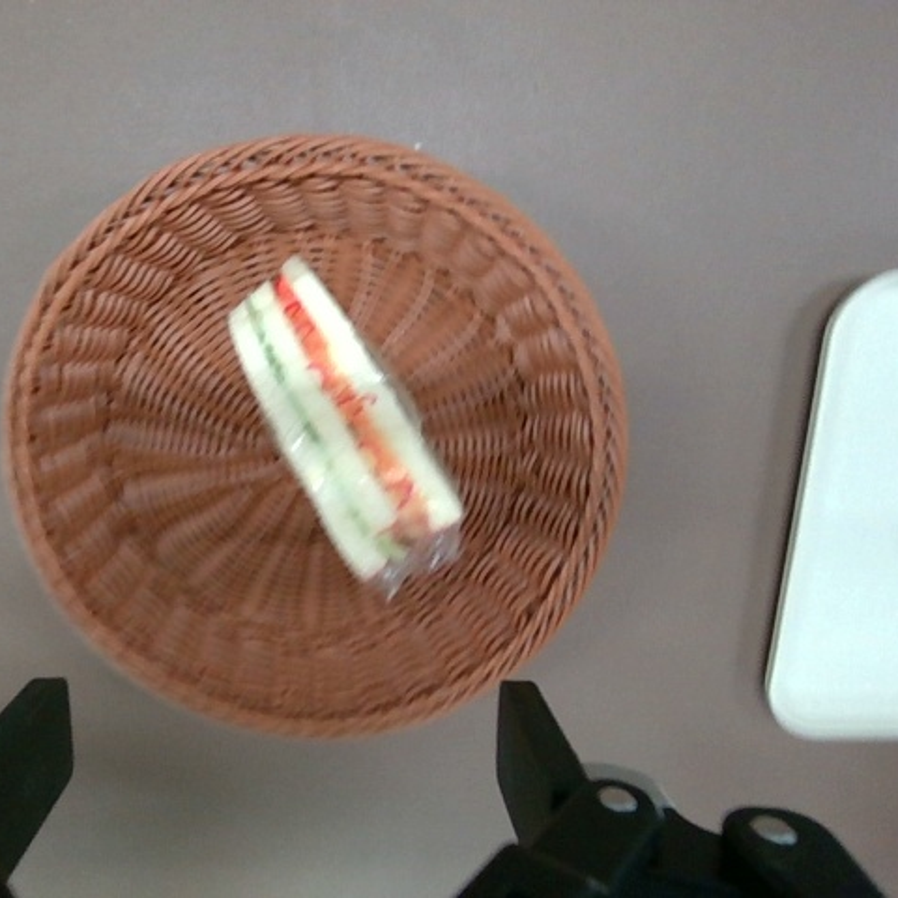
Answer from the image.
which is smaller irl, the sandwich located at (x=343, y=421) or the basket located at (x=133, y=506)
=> The sandwich.
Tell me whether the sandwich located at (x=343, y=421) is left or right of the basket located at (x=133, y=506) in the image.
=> Right.
